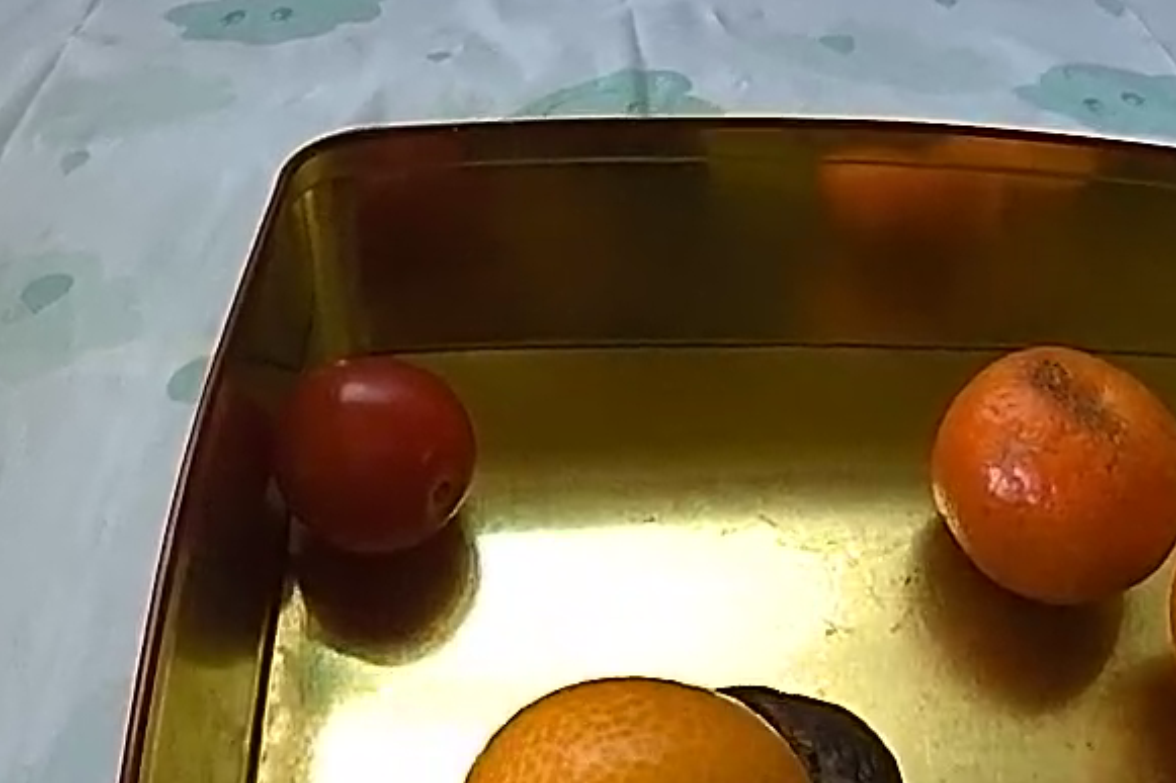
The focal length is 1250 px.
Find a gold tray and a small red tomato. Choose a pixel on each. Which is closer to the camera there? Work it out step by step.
Gold tray: at (703, 338), depth ≈ 23.3 cm
Small red tomato: at (377, 440), depth ≈ 18.2 cm
Compare the depths: 18.2 < 23.3
Answer: small red tomato
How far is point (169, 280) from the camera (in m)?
0.247
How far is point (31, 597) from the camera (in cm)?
19.0
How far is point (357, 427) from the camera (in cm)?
18.1
